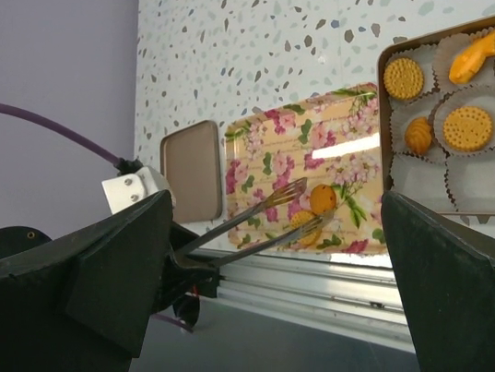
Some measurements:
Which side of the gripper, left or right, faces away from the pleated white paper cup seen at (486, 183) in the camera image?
left
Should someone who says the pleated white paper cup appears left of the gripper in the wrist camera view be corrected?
yes
